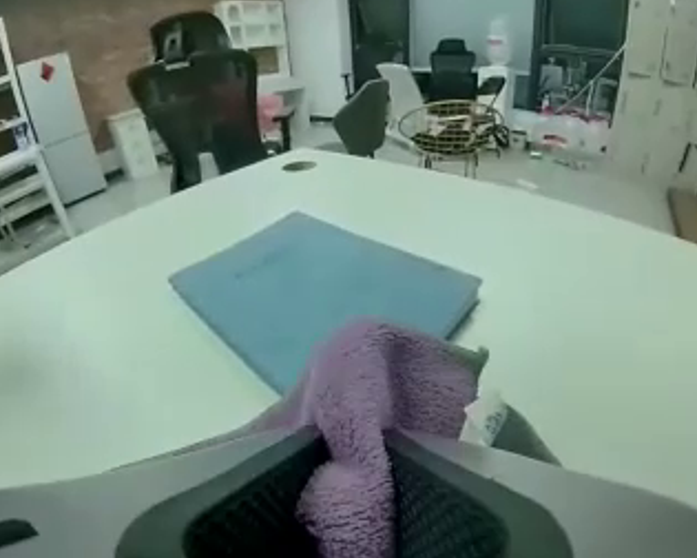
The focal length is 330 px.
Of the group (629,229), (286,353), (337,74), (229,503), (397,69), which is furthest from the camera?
(337,74)

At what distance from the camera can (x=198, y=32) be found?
941 millimetres

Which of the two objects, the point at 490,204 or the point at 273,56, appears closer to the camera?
the point at 490,204

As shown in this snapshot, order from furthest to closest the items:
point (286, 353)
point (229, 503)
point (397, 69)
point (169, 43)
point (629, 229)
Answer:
point (397, 69)
point (169, 43)
point (629, 229)
point (286, 353)
point (229, 503)

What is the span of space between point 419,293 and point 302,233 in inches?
5.36

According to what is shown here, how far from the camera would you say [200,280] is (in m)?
0.27

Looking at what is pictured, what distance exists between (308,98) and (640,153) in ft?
14.12

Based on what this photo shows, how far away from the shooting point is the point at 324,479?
0.09 metres

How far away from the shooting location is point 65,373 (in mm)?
202

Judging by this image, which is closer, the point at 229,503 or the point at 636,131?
the point at 229,503

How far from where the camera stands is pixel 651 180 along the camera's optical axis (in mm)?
2242

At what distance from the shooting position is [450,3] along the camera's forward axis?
3083mm

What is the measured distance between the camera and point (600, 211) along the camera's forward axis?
198.6cm

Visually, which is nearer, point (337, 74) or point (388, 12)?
point (388, 12)

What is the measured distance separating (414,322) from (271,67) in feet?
17.09

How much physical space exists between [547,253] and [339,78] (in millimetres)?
4758

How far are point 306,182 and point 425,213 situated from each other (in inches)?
7.51

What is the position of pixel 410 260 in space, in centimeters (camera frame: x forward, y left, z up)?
(26.1, -4.9, 1.5)

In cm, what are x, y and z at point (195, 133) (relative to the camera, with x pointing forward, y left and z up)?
(117.1, 59.8, 56.1)

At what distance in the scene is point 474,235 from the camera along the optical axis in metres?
0.32

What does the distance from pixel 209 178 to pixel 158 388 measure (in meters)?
1.27

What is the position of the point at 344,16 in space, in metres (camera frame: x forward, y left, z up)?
(3.745, 0.071, 3.504)

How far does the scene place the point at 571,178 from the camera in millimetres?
2478
